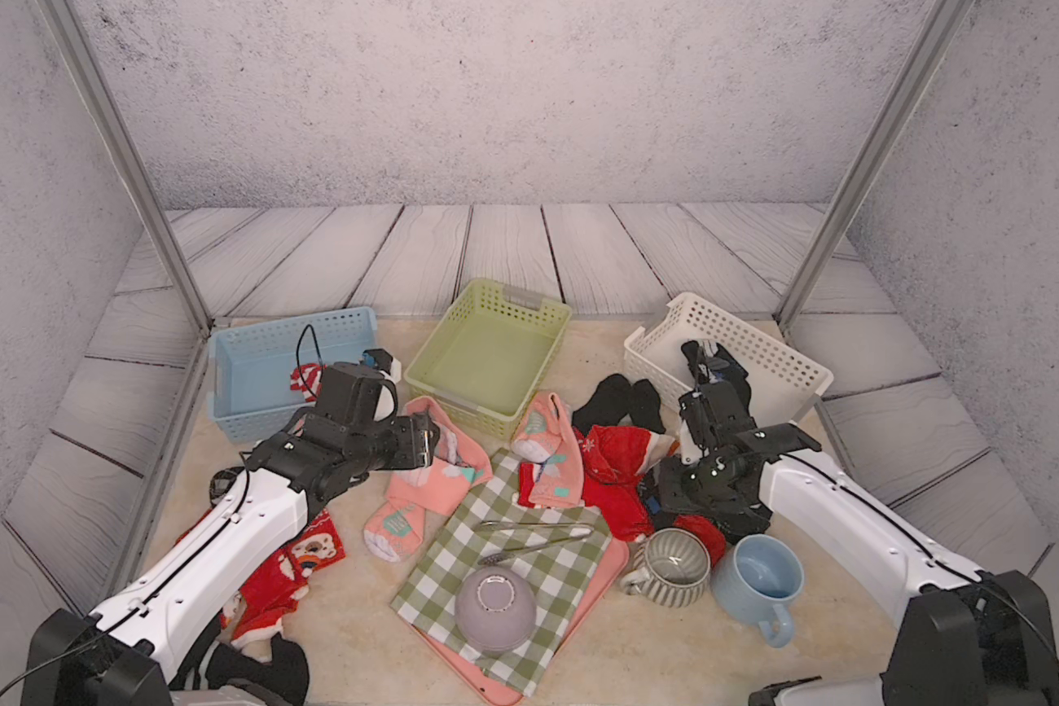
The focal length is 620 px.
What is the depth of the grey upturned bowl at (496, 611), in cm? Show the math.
Edge pixels: (466, 581), (527, 641)
Physical span ~ 11.0 cm
Span in pixels = sqrt((527 - 466)**2 + (641 - 581)**2) = 86 px
Distance = focal length * physical span / span in pixels = 620 * 11.0 / 86 = 79.3 cm
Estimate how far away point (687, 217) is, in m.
1.103
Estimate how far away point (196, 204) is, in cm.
107.9
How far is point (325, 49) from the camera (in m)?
0.885
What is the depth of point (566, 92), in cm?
92.9
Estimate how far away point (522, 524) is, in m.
0.944
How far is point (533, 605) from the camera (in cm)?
84.5
